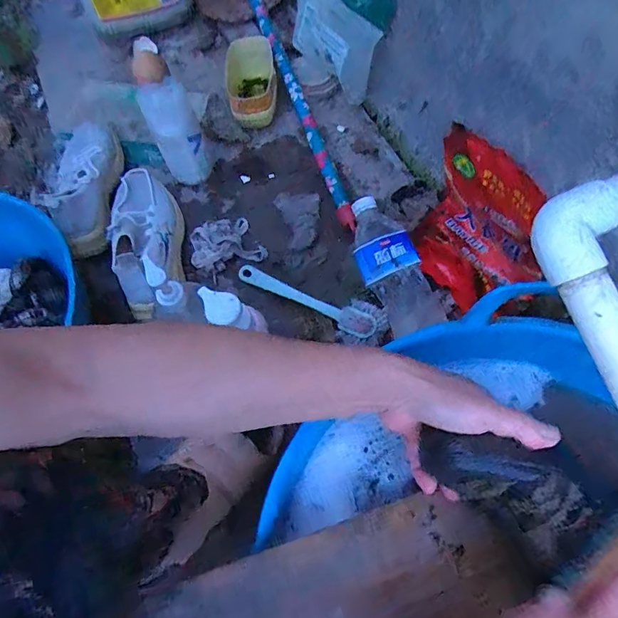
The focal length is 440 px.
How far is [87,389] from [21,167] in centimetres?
79.6

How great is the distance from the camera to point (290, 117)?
2.357 ft

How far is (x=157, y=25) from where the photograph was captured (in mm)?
851

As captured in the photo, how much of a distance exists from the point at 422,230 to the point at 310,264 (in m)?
0.158

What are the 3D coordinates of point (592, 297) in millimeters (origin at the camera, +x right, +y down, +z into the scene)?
(150, -6, 236)

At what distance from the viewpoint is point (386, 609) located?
309mm

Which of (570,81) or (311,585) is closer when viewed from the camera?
(311,585)

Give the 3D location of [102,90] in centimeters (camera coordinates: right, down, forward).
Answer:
(-35.5, -37.4, 76.2)

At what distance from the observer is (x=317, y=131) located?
0.688 m

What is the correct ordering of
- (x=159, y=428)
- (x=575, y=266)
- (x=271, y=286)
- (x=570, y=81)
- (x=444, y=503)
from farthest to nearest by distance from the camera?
(x=271, y=286)
(x=570, y=81)
(x=444, y=503)
(x=159, y=428)
(x=575, y=266)

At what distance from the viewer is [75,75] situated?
773mm

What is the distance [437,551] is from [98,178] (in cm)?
62.1

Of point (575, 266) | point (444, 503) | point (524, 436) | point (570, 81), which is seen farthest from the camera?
point (570, 81)

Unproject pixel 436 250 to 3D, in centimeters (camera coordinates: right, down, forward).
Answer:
(16.3, -7.5, 57.1)

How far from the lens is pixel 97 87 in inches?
29.69

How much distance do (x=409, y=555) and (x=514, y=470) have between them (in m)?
0.105

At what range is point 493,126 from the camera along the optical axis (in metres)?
0.506

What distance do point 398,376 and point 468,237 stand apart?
15.73 inches

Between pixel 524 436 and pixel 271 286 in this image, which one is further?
pixel 271 286

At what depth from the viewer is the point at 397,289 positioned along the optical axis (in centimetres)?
55.5

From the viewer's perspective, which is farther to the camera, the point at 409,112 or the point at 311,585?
the point at 409,112

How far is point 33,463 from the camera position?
206 mm

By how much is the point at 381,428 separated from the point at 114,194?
504 mm
